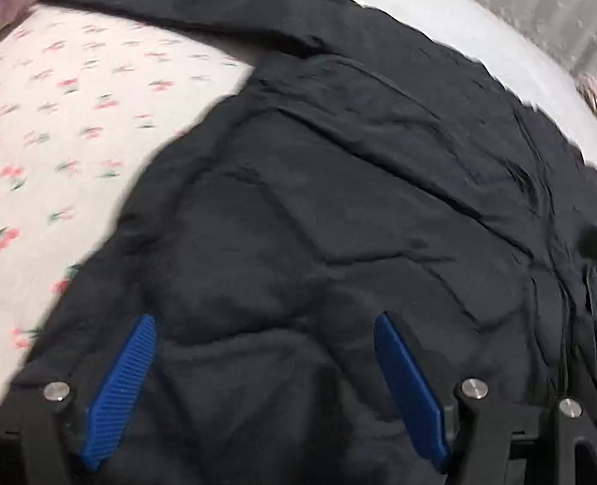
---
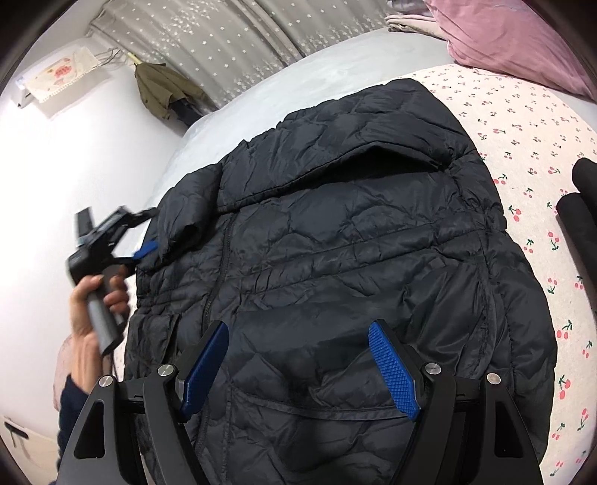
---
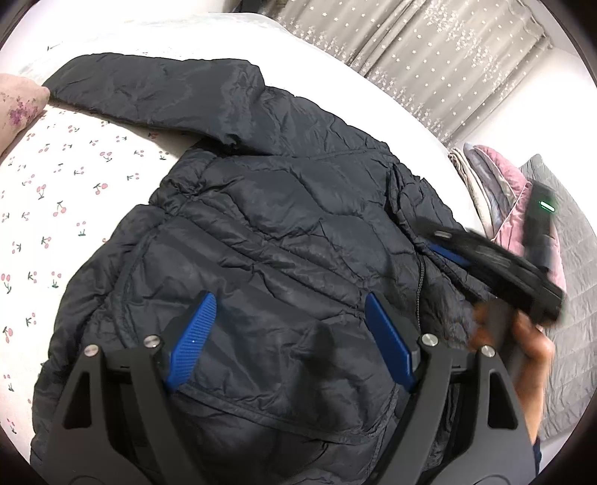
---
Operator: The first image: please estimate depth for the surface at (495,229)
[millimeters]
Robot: 248
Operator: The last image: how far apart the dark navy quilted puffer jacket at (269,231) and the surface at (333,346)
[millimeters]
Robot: 96
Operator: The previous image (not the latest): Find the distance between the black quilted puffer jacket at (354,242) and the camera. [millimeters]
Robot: 192
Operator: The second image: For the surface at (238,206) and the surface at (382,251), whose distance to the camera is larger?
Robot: surface at (238,206)
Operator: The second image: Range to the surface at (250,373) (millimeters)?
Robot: 163
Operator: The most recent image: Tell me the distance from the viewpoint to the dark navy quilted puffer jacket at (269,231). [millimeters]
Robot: 171
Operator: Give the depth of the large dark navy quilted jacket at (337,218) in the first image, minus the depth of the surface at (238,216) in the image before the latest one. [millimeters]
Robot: -123
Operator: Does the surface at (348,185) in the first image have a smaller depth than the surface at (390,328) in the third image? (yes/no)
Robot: no
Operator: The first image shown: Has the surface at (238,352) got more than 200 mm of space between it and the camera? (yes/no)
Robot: no
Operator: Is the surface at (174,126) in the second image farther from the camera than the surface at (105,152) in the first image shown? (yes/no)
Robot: yes
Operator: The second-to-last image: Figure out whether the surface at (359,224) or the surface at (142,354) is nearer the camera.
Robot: surface at (359,224)
